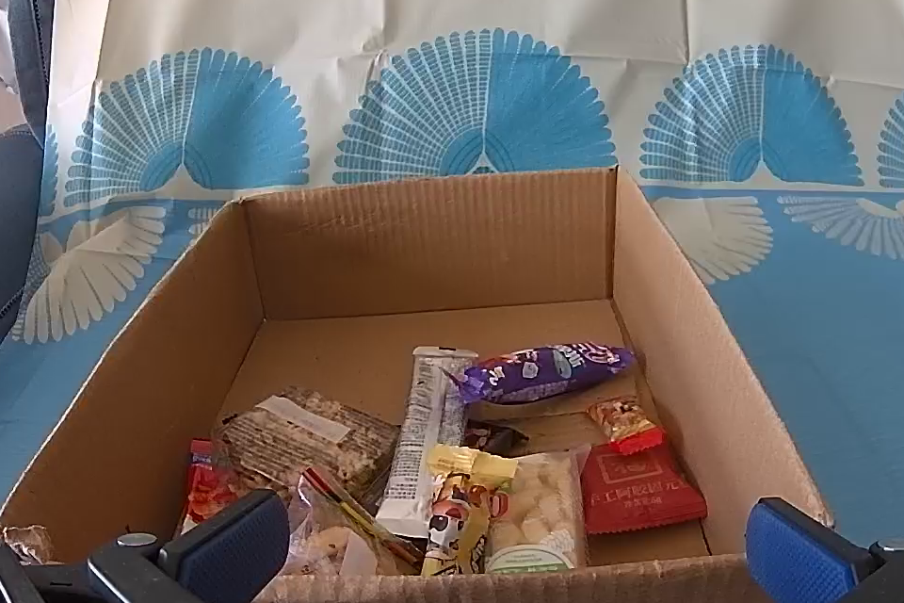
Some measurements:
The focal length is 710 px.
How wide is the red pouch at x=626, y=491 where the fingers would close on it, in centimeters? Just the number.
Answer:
4.8
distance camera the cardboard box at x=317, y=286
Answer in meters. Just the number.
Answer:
0.499
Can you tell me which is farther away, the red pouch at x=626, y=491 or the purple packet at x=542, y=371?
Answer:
purple packet
